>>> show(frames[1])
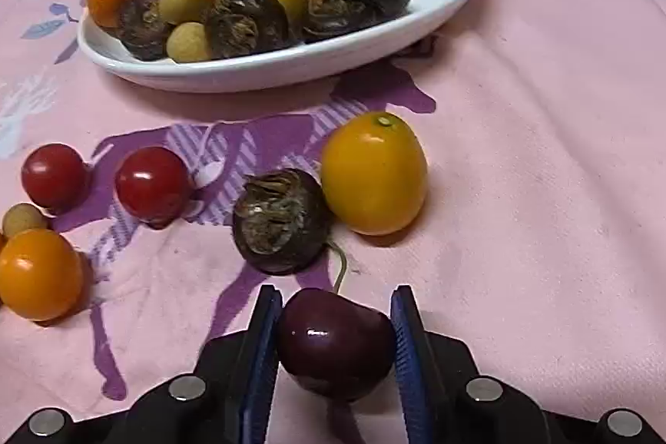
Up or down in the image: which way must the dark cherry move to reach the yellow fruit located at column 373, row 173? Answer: up
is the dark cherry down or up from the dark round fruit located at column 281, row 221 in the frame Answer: down
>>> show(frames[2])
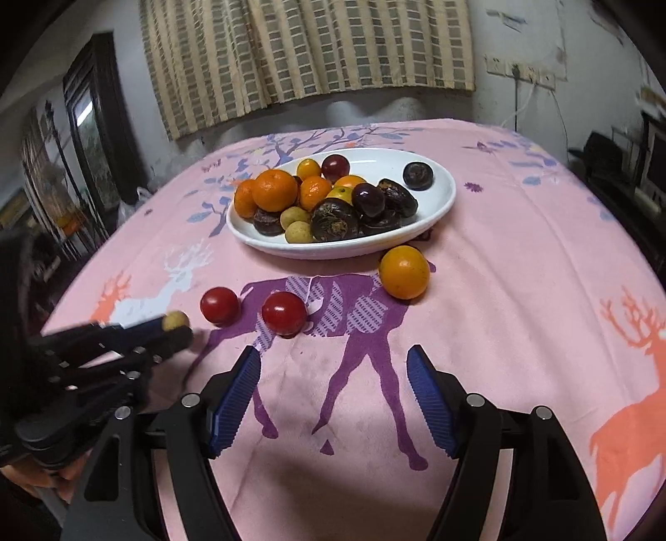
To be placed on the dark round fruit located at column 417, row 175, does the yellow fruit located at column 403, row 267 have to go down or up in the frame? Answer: up
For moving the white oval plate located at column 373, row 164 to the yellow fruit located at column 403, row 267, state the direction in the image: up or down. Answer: down
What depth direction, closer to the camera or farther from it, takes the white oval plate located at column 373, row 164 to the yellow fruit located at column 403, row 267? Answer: closer
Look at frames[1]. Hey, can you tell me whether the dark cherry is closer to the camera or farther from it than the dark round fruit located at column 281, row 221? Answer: closer
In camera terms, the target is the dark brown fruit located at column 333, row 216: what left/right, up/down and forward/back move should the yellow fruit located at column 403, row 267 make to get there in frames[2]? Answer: 1.8 inches to the left, 1.7 inches up, 1.3 inches forward
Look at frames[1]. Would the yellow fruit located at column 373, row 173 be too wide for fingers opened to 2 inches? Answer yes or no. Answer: no
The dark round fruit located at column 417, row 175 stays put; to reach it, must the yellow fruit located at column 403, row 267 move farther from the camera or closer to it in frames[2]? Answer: farther
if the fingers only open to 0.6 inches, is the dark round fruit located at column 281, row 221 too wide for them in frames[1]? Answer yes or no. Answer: yes
